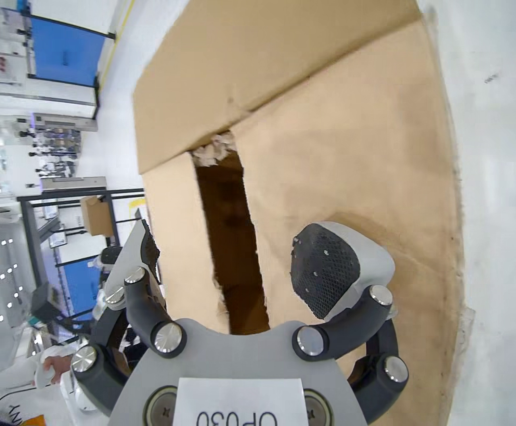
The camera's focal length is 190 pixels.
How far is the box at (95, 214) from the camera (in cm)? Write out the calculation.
Real size ≈ 21.6 cm
Opposite edges: (93, 196), (99, 234)
Apparent size = √((99 - 93)² + (234 - 196)²) = 38 px
Depth = focal length · real size / apparent size = 190 · 21.6 / 38 = 108.0 cm
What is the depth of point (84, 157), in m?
4.247
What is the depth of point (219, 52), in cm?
13.3
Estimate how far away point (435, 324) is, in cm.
7.6
